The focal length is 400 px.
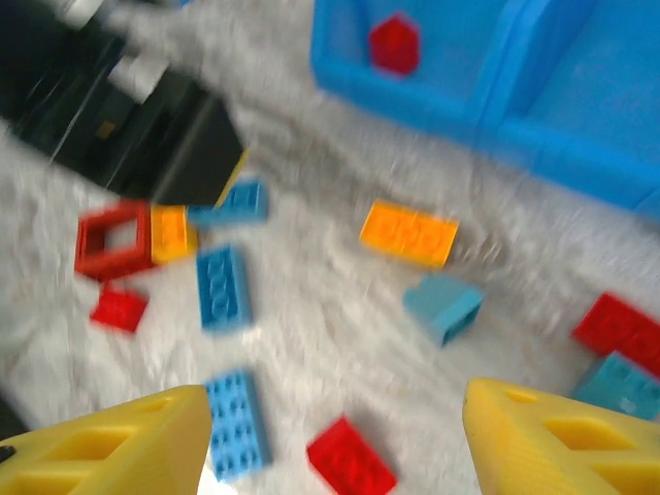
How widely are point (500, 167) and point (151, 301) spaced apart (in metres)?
0.30

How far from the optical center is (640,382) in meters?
0.21

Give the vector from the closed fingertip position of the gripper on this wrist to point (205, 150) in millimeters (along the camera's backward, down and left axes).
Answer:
(-89, -80, 58)

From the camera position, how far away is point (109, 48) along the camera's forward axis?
0.504 feet

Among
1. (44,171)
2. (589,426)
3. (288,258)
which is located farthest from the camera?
(44,171)

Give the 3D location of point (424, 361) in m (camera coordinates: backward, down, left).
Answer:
(-0.269, 0.076, -0.062)

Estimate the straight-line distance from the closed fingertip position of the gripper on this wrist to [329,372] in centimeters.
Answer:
19.2

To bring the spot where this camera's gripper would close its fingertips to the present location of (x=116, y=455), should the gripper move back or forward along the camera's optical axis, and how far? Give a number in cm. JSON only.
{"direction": "back", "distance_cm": 3.2}

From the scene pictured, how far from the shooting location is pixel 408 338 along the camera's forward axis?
0.910 feet

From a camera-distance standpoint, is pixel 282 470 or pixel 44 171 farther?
pixel 44 171

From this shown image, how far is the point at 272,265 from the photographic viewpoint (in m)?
0.32

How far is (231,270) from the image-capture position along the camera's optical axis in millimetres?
311

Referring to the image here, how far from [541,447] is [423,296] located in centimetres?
20.3

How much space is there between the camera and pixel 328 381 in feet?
0.91

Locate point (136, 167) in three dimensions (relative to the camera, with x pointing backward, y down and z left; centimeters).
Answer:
(-16.8, -3.4, 8.2)

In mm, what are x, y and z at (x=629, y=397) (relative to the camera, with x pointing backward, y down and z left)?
(-212, 79, -158)

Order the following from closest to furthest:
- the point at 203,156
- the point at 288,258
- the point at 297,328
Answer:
the point at 203,156 < the point at 297,328 < the point at 288,258

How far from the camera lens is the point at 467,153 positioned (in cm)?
33.1

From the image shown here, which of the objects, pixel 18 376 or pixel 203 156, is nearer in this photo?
pixel 203 156

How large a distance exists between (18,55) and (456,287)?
235mm

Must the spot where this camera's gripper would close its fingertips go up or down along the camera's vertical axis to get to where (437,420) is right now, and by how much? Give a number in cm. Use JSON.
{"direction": "down", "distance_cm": 7.3}

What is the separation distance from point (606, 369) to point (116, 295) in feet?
1.12

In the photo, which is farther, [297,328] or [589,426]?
[297,328]

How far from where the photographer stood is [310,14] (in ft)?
1.48

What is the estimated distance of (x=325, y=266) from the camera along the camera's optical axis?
31.4 centimetres

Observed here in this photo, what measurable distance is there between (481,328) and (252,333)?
164 mm

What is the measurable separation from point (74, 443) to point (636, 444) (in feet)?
0.30
